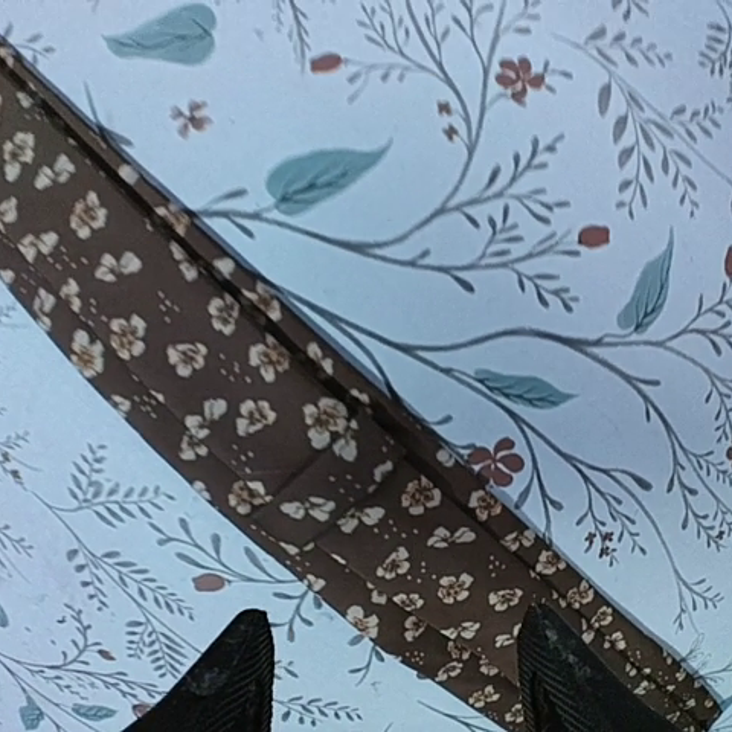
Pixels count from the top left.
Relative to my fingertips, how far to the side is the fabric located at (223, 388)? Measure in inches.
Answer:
1.7 left
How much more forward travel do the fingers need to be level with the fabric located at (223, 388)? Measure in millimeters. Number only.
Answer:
52
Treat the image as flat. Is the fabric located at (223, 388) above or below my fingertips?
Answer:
above
